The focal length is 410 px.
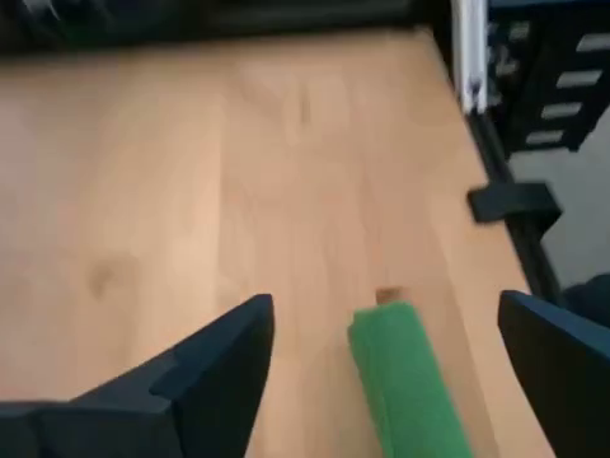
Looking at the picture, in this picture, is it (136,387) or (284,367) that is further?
(284,367)

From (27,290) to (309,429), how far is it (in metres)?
0.206

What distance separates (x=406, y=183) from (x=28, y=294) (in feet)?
0.873

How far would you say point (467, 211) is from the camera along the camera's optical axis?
0.929 ft

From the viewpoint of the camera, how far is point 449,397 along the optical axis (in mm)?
193

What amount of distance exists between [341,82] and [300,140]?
0.080 m

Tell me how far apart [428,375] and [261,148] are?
219 mm

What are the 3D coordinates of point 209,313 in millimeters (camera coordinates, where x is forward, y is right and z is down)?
(263, -59, 53)

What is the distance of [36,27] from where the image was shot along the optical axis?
38.8cm

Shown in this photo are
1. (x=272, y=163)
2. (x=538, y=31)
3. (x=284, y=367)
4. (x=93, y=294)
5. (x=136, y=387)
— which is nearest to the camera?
(x=136, y=387)

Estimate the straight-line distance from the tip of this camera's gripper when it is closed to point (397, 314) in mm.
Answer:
114

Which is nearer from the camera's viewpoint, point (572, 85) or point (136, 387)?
point (136, 387)

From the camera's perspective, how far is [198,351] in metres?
0.075

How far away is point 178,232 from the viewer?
30.0 cm

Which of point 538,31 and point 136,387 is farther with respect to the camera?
point 538,31

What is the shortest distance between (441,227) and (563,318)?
0.203m

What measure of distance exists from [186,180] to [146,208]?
0.116ft

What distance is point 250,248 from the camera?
286 mm

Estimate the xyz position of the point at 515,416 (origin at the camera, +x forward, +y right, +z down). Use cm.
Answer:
(20.7, 11.2, 10.0)

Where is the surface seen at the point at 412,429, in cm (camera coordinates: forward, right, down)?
(18.3, 4.9, 9.2)

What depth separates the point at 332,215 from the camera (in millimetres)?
294

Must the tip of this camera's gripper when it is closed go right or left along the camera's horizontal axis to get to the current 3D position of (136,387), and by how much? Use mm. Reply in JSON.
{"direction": "left", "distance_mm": 46}

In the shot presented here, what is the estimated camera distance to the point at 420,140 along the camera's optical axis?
1.070 feet

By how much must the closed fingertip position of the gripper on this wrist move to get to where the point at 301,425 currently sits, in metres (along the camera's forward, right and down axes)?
(0.112, -0.022, 0.085)

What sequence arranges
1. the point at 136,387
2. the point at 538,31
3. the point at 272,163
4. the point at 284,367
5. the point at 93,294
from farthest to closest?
1. the point at 538,31
2. the point at 272,163
3. the point at 93,294
4. the point at 284,367
5. the point at 136,387

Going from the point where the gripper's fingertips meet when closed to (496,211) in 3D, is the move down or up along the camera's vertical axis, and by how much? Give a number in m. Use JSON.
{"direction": "up", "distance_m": 0.032}

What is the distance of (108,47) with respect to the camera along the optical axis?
1.382 ft
